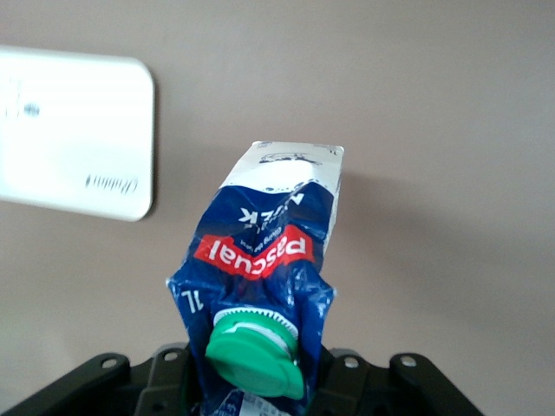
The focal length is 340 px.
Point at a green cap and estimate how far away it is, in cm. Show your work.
Pixel: (253, 354)
Endpoints: (210, 340), (297, 366)
Span in pixels = √((297 − 210)² + (366 − 340)²) = 91 px
Physical span ≈ 3.0 cm
Depth = focal length × physical span ÷ span in pixels = 340 × 3.0 ÷ 91 = 11.2 cm
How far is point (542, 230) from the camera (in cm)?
40.5
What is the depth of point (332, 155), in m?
0.24
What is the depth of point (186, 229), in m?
0.50
